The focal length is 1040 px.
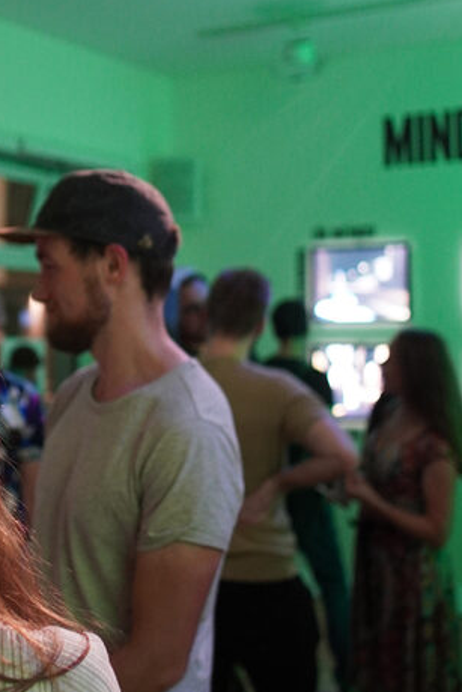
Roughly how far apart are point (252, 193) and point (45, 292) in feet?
16.2

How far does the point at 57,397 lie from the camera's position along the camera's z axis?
185cm

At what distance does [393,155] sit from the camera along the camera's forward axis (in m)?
6.02

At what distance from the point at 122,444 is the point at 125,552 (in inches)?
6.1

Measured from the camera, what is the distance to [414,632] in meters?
3.02

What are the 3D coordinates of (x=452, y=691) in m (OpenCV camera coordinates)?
(0.64, 1.01, 3.02)

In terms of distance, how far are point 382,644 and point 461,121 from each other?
11.7 feet

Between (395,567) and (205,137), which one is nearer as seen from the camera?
(395,567)

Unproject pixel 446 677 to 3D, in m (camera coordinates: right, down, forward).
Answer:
(0.63, 0.96, 3.02)

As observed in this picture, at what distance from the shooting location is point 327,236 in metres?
6.25

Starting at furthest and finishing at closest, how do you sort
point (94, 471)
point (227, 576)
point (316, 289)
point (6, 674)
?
point (316, 289), point (227, 576), point (94, 471), point (6, 674)

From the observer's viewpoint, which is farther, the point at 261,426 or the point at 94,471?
the point at 261,426

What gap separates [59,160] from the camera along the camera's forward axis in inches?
232

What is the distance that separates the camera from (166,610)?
141 cm

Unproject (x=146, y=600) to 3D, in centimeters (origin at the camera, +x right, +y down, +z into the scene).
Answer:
(-11, 34, 141)

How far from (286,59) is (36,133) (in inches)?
56.2

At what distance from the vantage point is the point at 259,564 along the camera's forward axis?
2628 millimetres

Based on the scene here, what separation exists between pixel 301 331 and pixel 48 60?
94.9 inches

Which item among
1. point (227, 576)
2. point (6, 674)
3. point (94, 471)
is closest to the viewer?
point (6, 674)

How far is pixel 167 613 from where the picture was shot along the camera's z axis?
1.41 m

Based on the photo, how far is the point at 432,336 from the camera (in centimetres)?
319

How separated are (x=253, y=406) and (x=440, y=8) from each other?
334 centimetres
